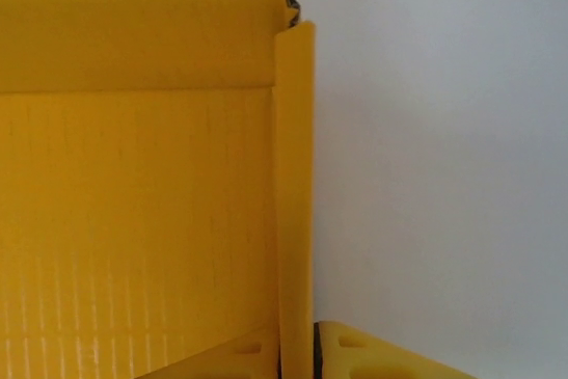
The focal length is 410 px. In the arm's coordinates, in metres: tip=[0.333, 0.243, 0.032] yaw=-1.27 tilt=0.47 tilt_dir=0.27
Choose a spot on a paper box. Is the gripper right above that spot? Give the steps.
Paper box: pixel (118, 202)
Where the gripper would land: (301, 346)
Error right in the picture ≈ -0.047 m
Error up in the picture ≈ 0.033 m
Picture right, in the arm's axes = (cos(yaw), sin(yaw)) = (cos(-1.27), sin(-1.27)) = (0.296, -0.955)
Picture up, in the arm's axes = (-sin(yaw), cos(yaw)) = (0.955, 0.296)
Move = error right × picture right + error up × picture up = -0.047 × (0.296, -0.955) + 0.033 × (0.955, 0.296) = (0.018, 0.055) m
Goal = tip + move = (0.333, 0.243) + (0.018, 0.055) = (0.351, 0.298) m
Length of the move = √(0.018² + 0.055²) = 0.058 m
Lined up (within 0.02 m)? 0.058 ≥ 0.02, so no
